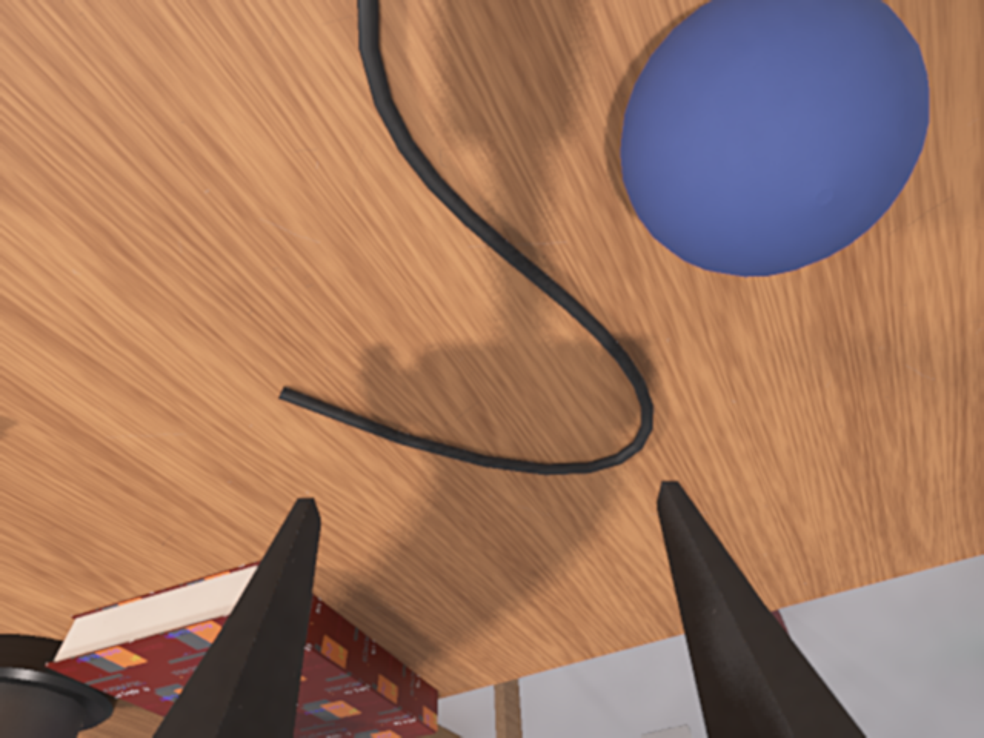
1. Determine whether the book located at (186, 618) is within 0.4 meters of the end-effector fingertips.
yes
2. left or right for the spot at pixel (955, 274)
right
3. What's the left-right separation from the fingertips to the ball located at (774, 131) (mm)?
48 millimeters right
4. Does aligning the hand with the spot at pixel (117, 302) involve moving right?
no
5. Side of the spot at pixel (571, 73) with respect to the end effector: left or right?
right
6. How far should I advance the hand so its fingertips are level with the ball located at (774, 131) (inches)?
about 0.9 inches
